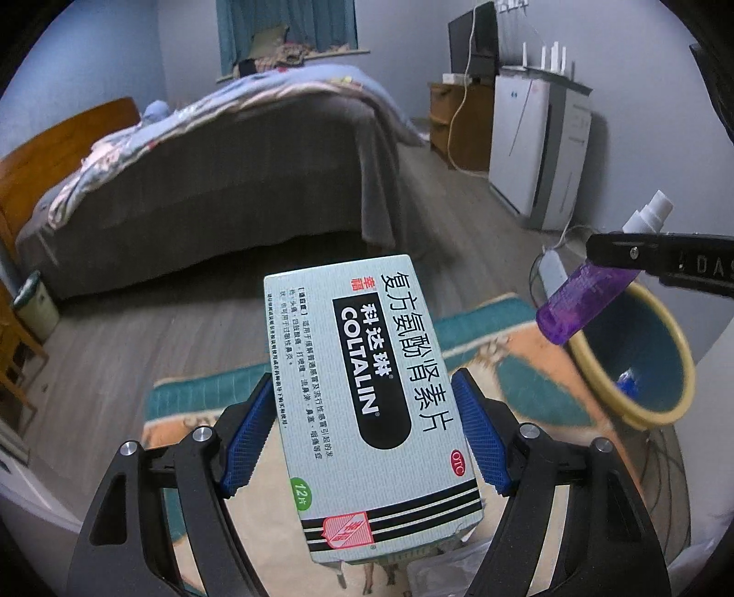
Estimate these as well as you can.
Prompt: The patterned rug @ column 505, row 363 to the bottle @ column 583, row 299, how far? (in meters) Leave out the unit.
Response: 0.151

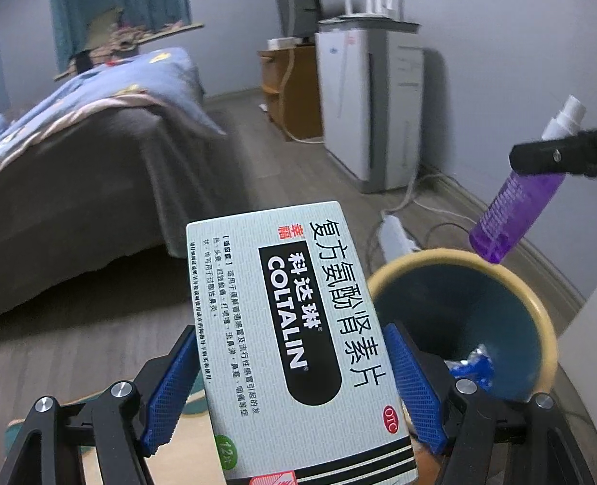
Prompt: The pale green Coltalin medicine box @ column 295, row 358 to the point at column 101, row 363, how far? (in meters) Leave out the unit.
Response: 0.712

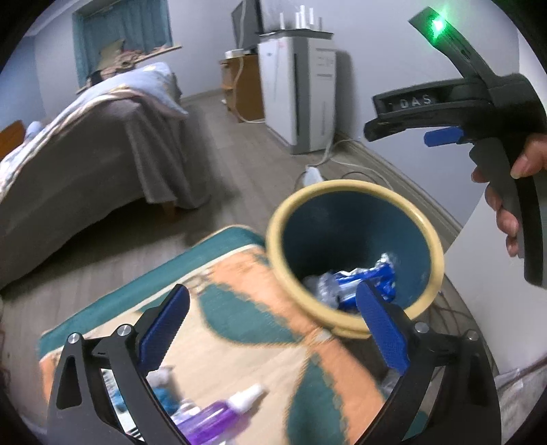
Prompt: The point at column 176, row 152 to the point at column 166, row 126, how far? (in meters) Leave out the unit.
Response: 0.103

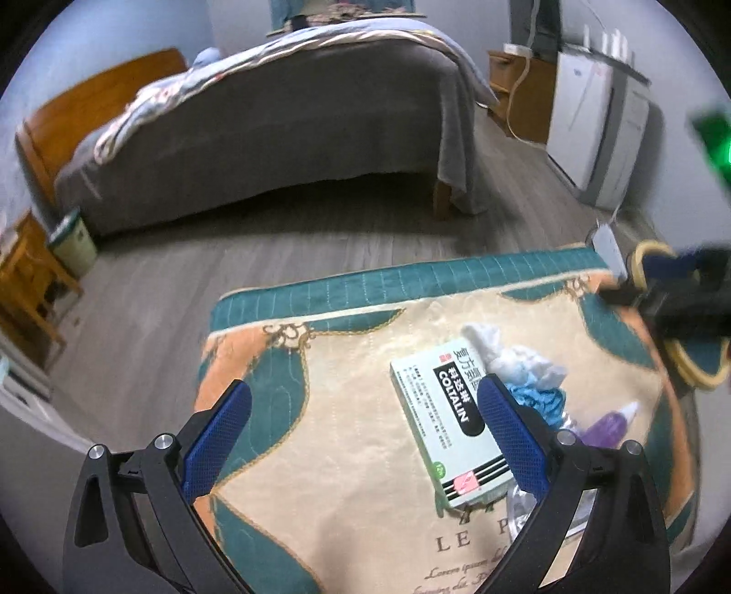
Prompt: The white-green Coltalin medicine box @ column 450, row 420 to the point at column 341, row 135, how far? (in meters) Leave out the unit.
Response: 0.634

